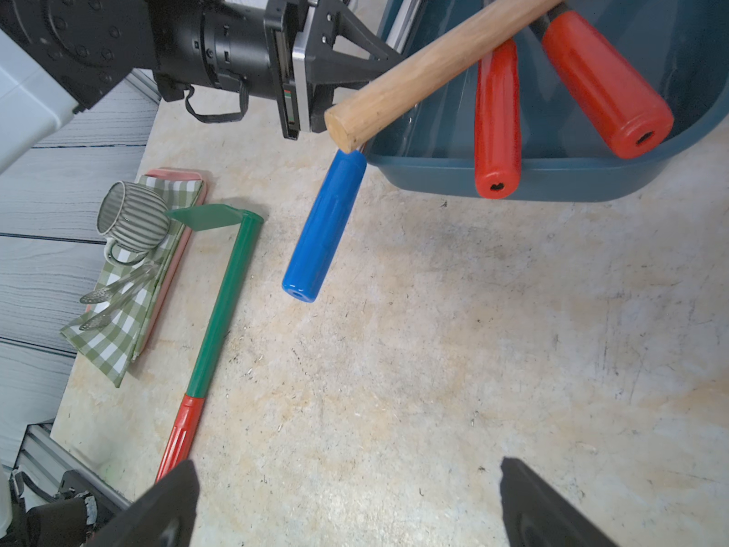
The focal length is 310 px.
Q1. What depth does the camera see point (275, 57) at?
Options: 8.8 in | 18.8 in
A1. 8.8 in

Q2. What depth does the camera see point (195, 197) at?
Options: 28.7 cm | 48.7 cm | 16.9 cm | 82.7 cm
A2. 48.7 cm

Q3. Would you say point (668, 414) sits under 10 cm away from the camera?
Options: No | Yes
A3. No

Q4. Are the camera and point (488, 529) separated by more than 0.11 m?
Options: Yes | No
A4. Yes

